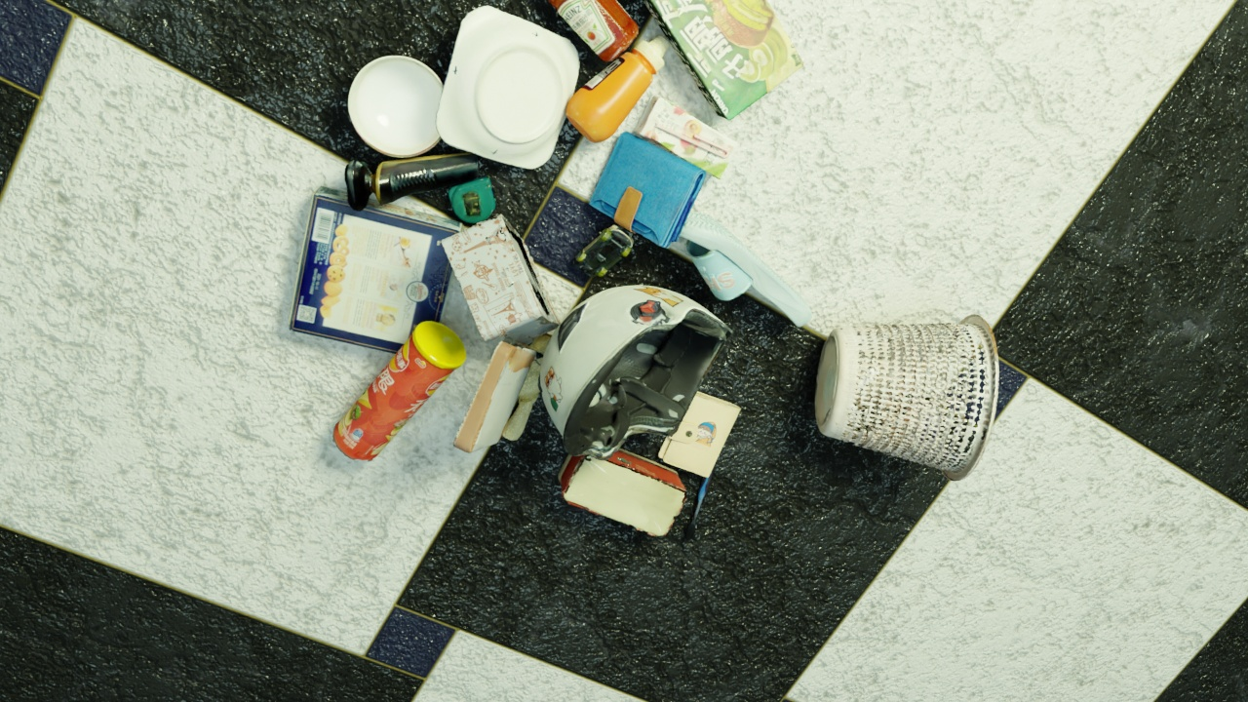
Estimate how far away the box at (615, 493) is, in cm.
126.5
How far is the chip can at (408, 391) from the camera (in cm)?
113.6
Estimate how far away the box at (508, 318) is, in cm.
106.9
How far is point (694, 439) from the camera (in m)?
1.268
